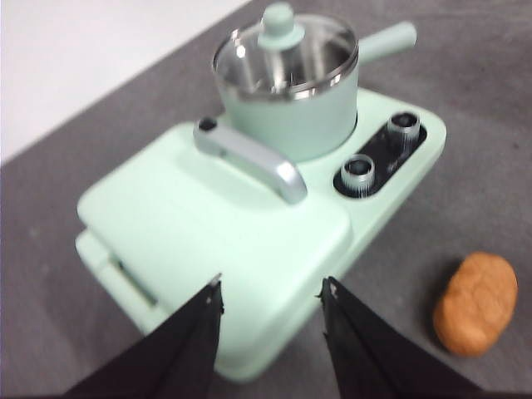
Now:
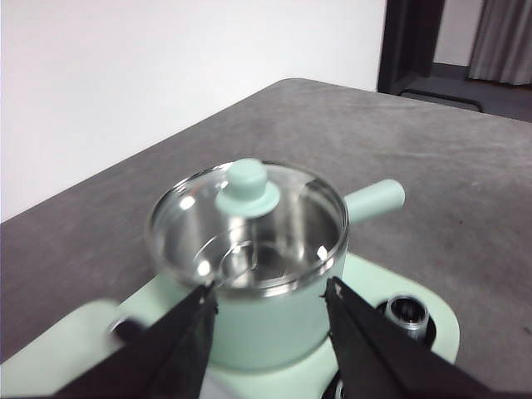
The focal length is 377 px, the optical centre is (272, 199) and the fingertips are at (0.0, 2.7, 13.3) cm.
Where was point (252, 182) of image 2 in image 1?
[282, 19]
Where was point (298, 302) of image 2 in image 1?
[316, 106]
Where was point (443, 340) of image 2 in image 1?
[430, 142]
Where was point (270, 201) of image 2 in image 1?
[297, 35]
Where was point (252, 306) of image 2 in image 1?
[285, 107]
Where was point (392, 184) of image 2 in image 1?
[406, 26]
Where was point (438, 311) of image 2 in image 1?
[432, 124]
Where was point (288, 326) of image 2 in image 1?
[311, 125]
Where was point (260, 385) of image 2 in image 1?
[296, 169]
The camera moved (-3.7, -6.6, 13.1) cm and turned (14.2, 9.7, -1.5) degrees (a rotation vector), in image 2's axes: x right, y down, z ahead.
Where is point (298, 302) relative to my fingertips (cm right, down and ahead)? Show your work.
Same point in image 1: (316, 106)
Lens distortion: small
Corrected for the turn = (316, 106) rotated by (-14.2, -9.7, 1.5) degrees = (252, 202)
Disparity in y = 202 - 302 = -100 px
Pixels from centre = 202 - 199 = 3 px
Depth = (focal length * move down - pixels from centre * move ahead) / disparity = (377 * (-6.6) - 3 * 13.1) / (-100) = (-2488.2 - 39.3) / (-100) = -2527.5 / (-100) = 25.3 cm
Right of the camera = (x - centre x) * depth / focal length = (298 - 272) * 25.3 / 377 = 1.7 cm
Down from the camera = (y - centre y) * depth / focal length = (302 - 199) * 25.3 / 377 = 6.9 cm
Offset = (right, down, depth) - fingertips = (1.7, 6.9, 25.3) - (0.0, 2.7, 13.3) = (1.7, 4.2, 12.0) cm
Would the fingertips close on that exact spot? no
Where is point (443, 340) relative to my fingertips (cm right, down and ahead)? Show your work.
Same point in image 1: (430, 142)
Lens distortion: small
Corrected for the turn = (430, 142) rotated by (-14.2, -9.7, 1.5) degrees = (359, 240)
Disparity in y = 240 - 340 = -100 px
Pixels from centre = 240 - 199 = 41 px
Depth = (focal length * move down - pixels from centre * move ahead) / disparity = (377 * (-6.6) - 41 * 13.1) / (-100) = (-2488.2 - 537.1) / (-100) = -3025.3 / (-100) = 30.3 cm
Right of the camera = (x - centre x) * depth / focal length = (443 - 272) * 30.3 / 377 = 13.7 cm
Down from the camera = (y - centre y) * depth / focal length = (340 - 199) * 30.3 / 377 = 11.3 cm
Offset = (right, down, depth) - fingertips = (13.7, 11.3, 30.3) - (0.0, 2.7, 13.3) = (13.7, 8.6, 17.0) cm
Would the fingertips close on that exact spot? no
